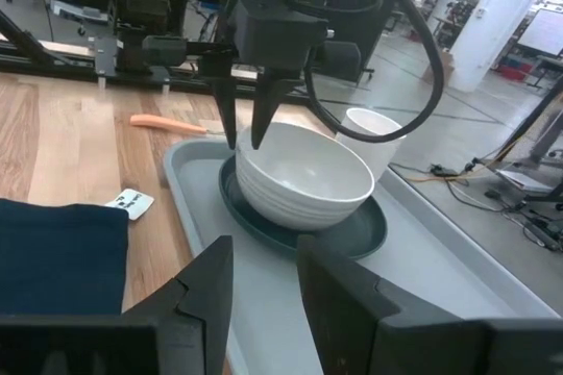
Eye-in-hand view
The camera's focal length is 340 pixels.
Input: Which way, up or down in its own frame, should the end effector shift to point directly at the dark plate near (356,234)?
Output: down
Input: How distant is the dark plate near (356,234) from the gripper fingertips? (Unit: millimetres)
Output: 303 millimetres
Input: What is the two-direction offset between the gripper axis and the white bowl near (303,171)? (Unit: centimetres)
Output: 7.5 centimetres to the right, 6.8 centimetres down
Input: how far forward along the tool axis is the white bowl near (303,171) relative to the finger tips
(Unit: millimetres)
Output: 298 millimetres
